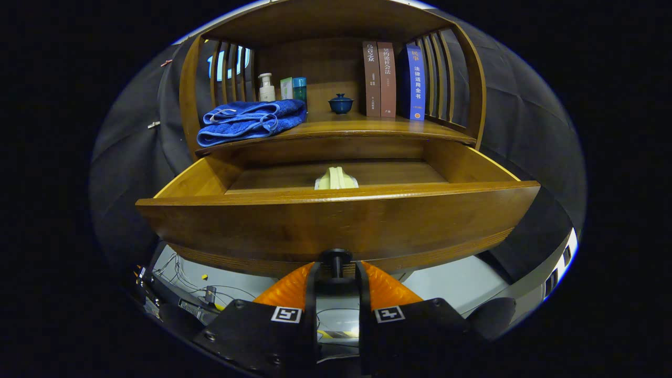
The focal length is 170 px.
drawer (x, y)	(x=336, y=220)
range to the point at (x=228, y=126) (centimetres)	22
